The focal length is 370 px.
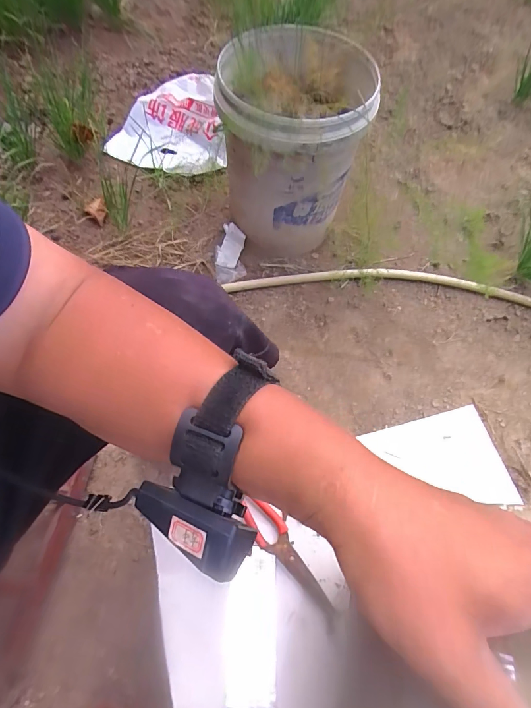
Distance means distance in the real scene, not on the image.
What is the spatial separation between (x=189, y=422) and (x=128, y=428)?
4.6 cm

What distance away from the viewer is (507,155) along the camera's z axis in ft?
3.475

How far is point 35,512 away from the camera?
0.372 meters

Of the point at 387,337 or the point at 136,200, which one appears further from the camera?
the point at 136,200

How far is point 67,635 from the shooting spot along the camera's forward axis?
0.600 m

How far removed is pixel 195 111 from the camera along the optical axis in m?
1.120

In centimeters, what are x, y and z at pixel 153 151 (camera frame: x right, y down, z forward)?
(-30.3, -54.5, 100.2)

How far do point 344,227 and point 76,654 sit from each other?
3.328 ft

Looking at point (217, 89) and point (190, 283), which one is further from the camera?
point (217, 89)

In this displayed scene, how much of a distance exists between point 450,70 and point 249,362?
1431mm

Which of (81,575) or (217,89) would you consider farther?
(217,89)

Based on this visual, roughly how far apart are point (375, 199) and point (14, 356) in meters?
0.995

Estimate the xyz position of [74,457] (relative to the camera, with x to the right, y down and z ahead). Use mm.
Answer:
(-191, 103, 371)

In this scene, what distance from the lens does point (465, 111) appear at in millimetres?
1154

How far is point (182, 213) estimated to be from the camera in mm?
1019

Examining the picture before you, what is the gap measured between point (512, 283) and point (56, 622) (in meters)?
1.175

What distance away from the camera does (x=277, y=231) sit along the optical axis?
0.896 metres

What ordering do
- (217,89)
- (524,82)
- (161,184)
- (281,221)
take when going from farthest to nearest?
1. (524,82)
2. (161,184)
3. (281,221)
4. (217,89)

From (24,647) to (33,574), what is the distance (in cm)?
10.7

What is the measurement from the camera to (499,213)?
1.003 m

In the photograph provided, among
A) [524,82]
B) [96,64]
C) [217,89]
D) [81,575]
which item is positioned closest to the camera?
[81,575]

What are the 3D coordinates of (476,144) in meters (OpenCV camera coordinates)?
(0.620, -0.614, 1.090)

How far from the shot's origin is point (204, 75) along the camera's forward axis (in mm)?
1157
